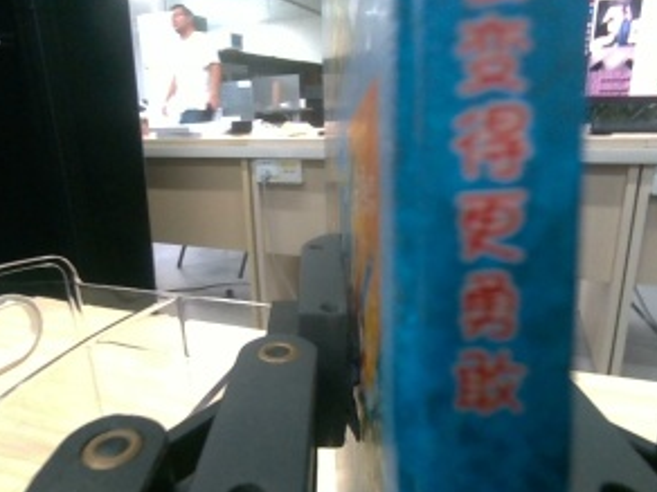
Input: Please tell me the depth of the point at <196, 169> as seen from the camera. A rough figure will do. Write numbers in words.
Output: One hundred seventy-six centimetres
Input: Please tell me the depth of the point at <628, 158> as seen from the camera. A rough figure will do. Write numbers in words.
Output: One hundred thirty-one centimetres
Input: Please tell me the depth of the point at <619, 362> as seen from the camera. A rough figure will do. Write numbers in words.
Output: One hundred fifty centimetres
Input: Please tell me the depth of the point at <122, 201> as seen from the camera. A rough figure will do. Write numbers in words.
Output: One hundred fifty-one centimetres
